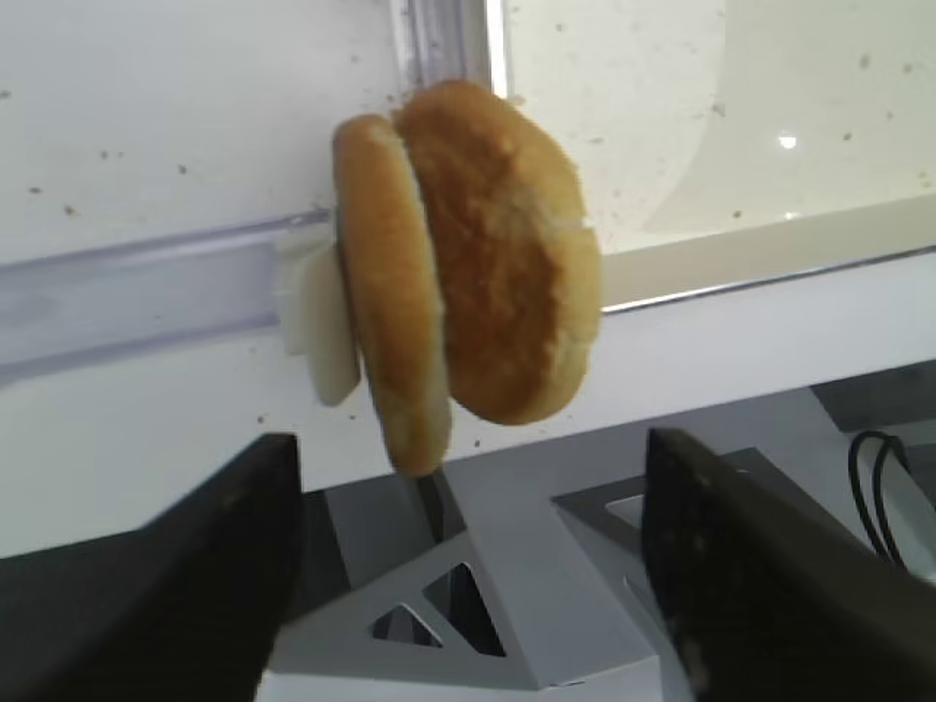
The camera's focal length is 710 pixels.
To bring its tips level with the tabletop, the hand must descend 118 mm.
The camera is 216 mm above the tabletop.
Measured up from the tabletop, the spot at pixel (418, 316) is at 92 mm.
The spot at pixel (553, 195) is 77 mm above the tabletop.
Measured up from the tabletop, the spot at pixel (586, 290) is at 85 mm.
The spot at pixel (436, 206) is 45 mm above the tabletop.
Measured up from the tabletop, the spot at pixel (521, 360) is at 70 mm.
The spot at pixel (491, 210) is 63 mm above the tabletop.
